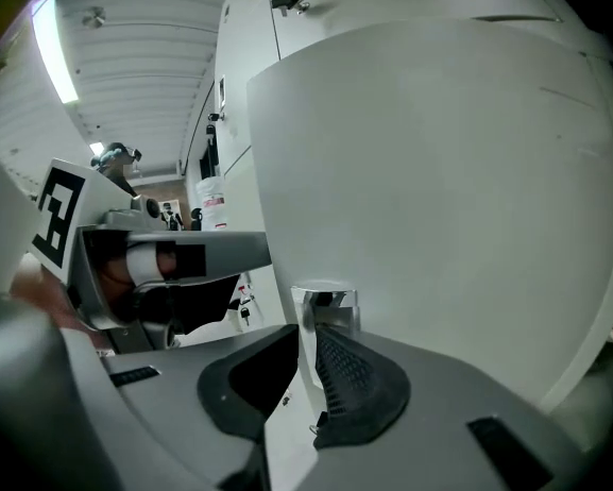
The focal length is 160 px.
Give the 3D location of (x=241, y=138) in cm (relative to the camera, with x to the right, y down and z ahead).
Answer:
(-13.2, -21.7, 27.9)

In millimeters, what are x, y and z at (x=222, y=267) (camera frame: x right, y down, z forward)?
(-53, 14, 94)

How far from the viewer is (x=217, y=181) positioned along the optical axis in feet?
4.513

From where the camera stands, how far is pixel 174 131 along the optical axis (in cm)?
207.4

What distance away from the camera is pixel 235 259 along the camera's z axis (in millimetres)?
97

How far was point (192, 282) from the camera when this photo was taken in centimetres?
8.4

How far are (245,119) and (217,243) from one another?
0.298m

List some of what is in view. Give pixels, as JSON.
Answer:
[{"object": "large white locker door", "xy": [433, 186]}, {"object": "chrome latch", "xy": [326, 303]}]

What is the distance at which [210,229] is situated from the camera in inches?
54.80

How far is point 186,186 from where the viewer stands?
346.9 centimetres

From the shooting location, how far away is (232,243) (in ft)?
0.315

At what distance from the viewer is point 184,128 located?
2127 mm

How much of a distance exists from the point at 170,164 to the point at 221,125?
4.535 metres
